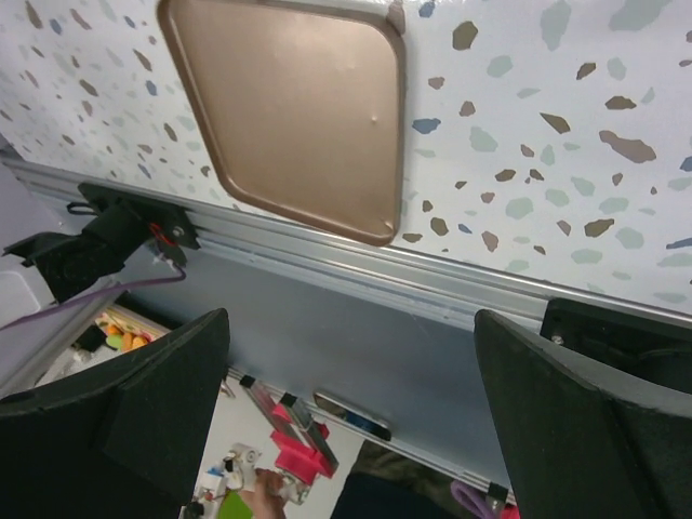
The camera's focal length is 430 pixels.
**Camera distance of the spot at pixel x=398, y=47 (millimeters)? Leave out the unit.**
243

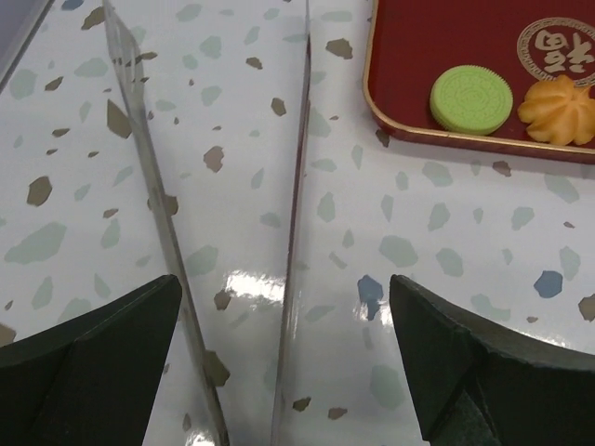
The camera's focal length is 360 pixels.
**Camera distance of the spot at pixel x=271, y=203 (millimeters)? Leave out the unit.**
199

